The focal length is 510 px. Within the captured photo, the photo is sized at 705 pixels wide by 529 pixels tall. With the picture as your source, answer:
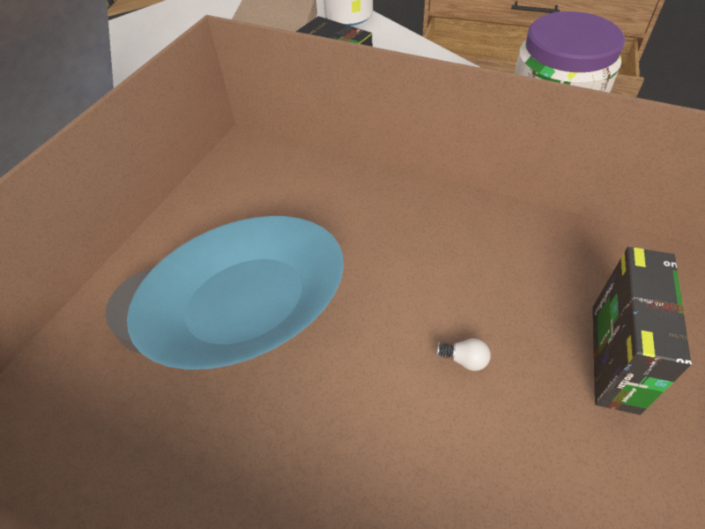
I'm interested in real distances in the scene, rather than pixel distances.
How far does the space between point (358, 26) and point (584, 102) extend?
40.4 cm

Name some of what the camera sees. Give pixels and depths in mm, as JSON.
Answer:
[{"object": "box", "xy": [639, 331], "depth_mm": 299}, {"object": "plate", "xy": [235, 293], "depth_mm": 382}, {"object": "bulb", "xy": [466, 353], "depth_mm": 355}]

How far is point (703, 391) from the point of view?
351 mm

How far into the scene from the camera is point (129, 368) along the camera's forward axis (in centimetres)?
38.1

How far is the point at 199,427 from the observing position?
350 millimetres

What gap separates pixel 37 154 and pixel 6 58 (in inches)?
2.97

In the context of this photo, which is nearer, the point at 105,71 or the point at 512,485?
the point at 512,485

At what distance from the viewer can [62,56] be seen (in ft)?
1.377

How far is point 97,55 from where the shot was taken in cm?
46.5

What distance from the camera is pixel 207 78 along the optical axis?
49.6 centimetres

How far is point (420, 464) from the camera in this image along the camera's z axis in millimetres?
329

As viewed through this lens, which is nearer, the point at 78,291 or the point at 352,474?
the point at 352,474

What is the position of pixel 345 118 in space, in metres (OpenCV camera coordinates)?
(-0.006, -0.139, 0.490)

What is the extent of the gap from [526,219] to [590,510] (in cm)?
23.9

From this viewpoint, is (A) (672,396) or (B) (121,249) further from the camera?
(B) (121,249)

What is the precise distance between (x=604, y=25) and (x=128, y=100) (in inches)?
15.80

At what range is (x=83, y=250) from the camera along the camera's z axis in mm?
420

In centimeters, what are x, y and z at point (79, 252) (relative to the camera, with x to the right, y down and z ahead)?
(-22.1, -1.0, 41.7)
